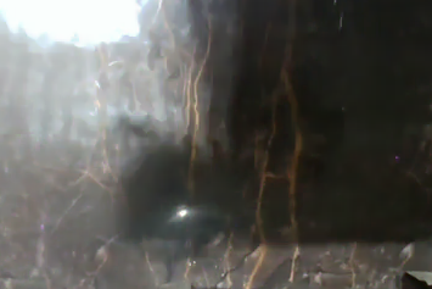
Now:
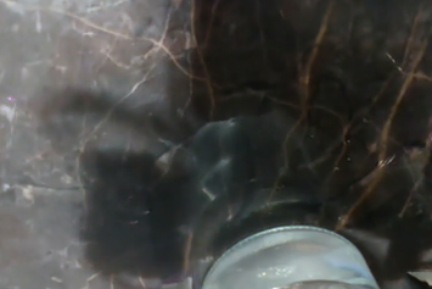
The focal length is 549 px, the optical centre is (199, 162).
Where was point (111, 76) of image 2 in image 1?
[57, 196]
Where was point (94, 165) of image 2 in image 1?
[53, 260]
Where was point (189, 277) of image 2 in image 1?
out of view
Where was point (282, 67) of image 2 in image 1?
[172, 179]
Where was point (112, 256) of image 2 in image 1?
out of view
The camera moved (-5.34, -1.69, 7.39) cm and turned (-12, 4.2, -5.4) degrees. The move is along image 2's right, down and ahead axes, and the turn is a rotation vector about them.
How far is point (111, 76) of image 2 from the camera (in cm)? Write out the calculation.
In image 1: (57, 196)
Lens distortion: small
Without the rotation = (57, 196) rotated by (12, -4.2, 5.4) degrees = (14, 64)
Disparity in x = 14 − 111 = -97 px
Pixels from centre = 14 − 199 = -185 px
Depth = (focal length × move right − pixels from centre × move ahead) / disparity = (549 × (-5.34) − (-185) × 7.39) / (-97) = (-2931.66 − (-1367.15)) / (-97) = -1564.51 / (-97) = 16.1 cm
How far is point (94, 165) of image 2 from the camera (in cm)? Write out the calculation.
In image 1: (53, 260)
Lens distortion: small
Without the rotation = (53, 260) rotated by (12, -4.2, 5.4) degrees = (8, 129)
Disparity in x = 8 − 94 = -86 px
Pixels from centre = 8 − 199 = -191 px
Depth = (focal length × move right − pixels from centre × move ahead) / disparity = (549 × (-5.34) − (-191) × 7.39) / (-86) = (-2931.66 − (-1411.49)) / (-86) = -1520.17 / (-86) = 17.7 cm
